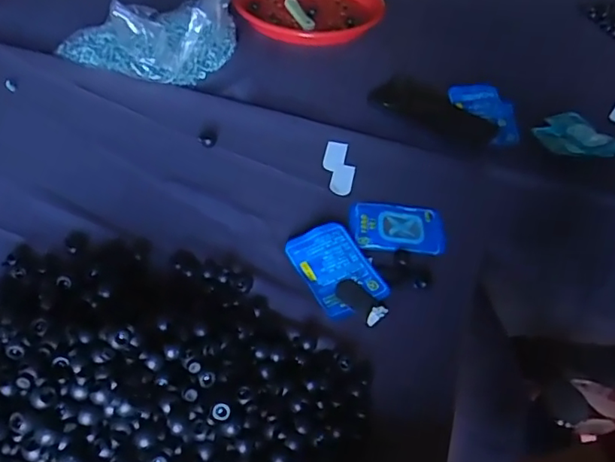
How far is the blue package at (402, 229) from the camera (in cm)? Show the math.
Opposite edges: (348, 224), (444, 232)
Actual size ≈ 9.8 cm
Size in pixels = sqrt((444 - 348)^2 + (232 - 224)^2) = 96 px
Focal length ≈ 560 px
Depth = focal length * actual size / size in pixels = 560 * 9.8 / 96 = 57.2 cm
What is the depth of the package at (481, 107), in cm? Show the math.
Opposite edges: (455, 85), (515, 145)
Actual size ≈ 11.1 cm
Size in pixels = sqrt((515 - 455)^2 + (145 - 85)^2) = 85 px
Depth = focal length * actual size / size in pixels = 560 * 11.1 / 85 = 73.1 cm
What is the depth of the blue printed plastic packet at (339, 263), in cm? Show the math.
Opposite edges: (302, 233), (355, 312)
Actual size ≈ 8.9 cm
Size in pixels = sqrt((355 - 302)^2 + (312 - 233)^2) = 95 px
Depth = focal length * actual size / size in pixels = 560 * 8.9 / 95 = 52.5 cm
